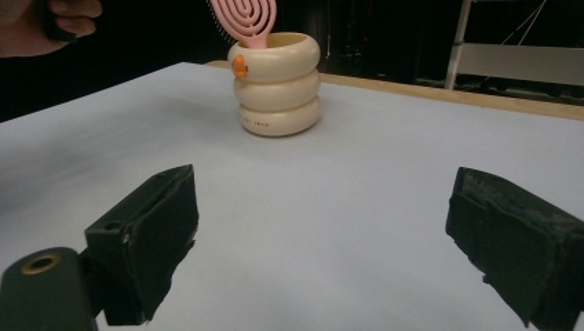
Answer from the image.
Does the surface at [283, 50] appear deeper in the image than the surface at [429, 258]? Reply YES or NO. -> YES
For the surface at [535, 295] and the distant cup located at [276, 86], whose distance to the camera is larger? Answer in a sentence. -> The distant cup located at [276, 86] is deeper.
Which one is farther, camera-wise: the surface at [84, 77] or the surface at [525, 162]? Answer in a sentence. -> It's the surface at [84, 77].
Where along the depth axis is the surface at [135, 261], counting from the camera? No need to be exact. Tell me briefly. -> Approximately 61 mm.
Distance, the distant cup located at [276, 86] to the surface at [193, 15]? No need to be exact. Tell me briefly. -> Straight line: 864 mm.
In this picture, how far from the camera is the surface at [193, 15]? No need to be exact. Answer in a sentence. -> It's 1000 mm away.
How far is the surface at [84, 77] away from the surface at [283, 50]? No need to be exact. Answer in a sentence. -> It's about 736 mm.
